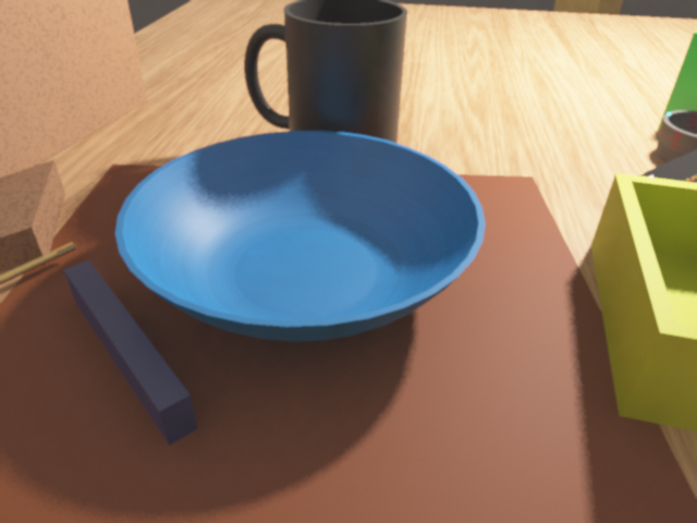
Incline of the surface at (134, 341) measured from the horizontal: 0 degrees
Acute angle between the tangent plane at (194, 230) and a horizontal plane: 41 degrees
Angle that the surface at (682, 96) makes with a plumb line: 0 degrees
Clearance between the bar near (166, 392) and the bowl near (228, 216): 1.6 cm
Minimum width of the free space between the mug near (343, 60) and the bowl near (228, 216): 0.8 cm
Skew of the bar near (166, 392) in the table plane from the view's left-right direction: 50 degrees
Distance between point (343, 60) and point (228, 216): 11.3 cm
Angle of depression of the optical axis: 37 degrees
